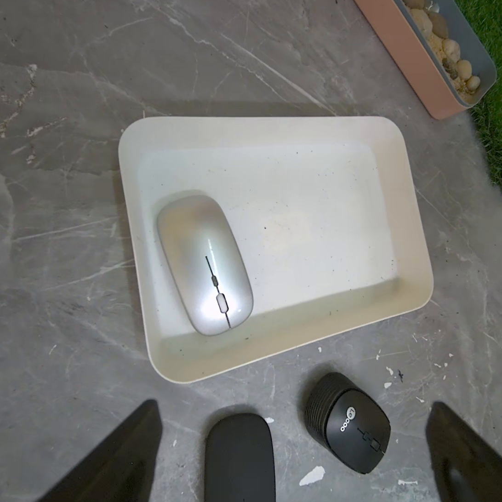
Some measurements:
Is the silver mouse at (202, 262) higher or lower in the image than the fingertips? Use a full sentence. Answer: In the image, the silver mouse at (202, 262) appears higher than the fingertips.
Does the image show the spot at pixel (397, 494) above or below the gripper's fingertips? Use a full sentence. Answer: The spot at pixel (397, 494) appears below the gripper's fingertips in the image.
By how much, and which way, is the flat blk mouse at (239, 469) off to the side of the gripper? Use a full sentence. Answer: The horizontal offset in the image from the tool tip to the flat blk mouse at (239, 469) is 3.8 cm to the left.
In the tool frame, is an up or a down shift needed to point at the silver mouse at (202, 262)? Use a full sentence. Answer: To aim directly at the silver mouse at (202, 262), the end effector must shift, in its own frame, down.
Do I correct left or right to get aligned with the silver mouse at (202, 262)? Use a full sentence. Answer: To reach the silver mouse at (202, 262), the hand has to go left.
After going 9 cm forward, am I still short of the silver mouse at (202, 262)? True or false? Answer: true
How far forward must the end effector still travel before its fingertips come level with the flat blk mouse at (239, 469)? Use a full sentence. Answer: Only counting the approach direction, the flat blk mouse at (239, 469) is forward of the fingertip plane by 8.1 cm.
